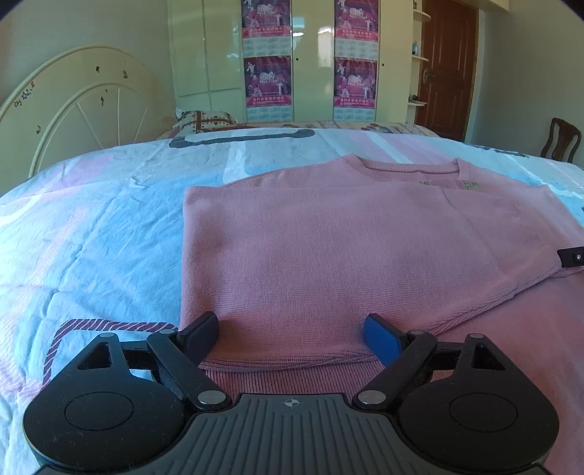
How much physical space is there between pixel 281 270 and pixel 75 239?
0.21 metres

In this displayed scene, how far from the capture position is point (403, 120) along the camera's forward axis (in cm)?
219.1

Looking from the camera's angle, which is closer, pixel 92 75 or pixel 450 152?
pixel 450 152

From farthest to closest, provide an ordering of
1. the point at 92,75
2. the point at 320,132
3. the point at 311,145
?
the point at 92,75 > the point at 320,132 > the point at 311,145

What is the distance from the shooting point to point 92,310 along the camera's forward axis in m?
0.15

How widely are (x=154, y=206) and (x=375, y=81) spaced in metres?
2.38

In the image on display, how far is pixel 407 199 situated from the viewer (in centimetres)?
24.2

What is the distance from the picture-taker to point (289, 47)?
170.7 centimetres

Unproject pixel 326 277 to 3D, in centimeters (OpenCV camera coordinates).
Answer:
(2.0, 1.4, 16.5)

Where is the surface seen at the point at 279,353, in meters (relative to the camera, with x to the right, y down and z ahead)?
(-0.006, 0.048, 0.126)

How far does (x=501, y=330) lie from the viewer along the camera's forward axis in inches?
5.02

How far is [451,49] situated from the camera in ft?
6.61

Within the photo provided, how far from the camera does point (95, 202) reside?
0.25 m

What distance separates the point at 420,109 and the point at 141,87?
2.71 meters

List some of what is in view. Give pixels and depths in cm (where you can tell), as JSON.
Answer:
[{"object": "pink knit sweater", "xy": [328, 249], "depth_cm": 18.6}, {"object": "bed cover", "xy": [91, 219], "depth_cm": 22.7}, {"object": "cream headboard", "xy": [80, 102], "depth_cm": 67.7}, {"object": "wardrobe", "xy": [310, 61], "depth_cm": 180.2}, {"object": "wooden chair", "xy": [560, 140]}]

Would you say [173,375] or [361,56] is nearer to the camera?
[173,375]

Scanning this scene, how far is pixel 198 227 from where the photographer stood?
20.5 centimetres

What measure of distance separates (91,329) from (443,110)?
11.447 ft
